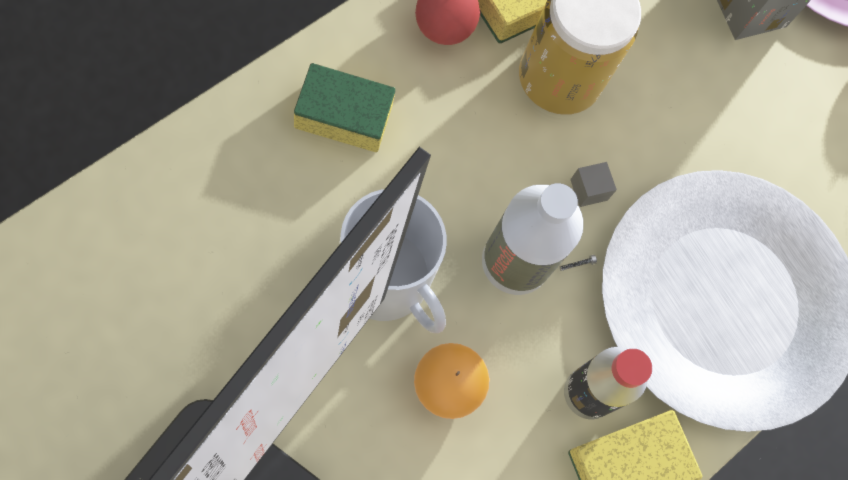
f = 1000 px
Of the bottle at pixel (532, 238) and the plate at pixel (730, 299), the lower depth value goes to the bottle.
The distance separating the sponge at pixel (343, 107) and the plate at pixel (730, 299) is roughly 41.5 cm.
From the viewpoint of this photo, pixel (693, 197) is 98.3 cm away.
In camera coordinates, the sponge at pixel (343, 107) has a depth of 94.3 cm.
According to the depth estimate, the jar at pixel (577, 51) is 89.6 cm from the camera.
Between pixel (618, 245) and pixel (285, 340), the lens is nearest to pixel (285, 340).
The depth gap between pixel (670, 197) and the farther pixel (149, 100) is 64.5 cm.
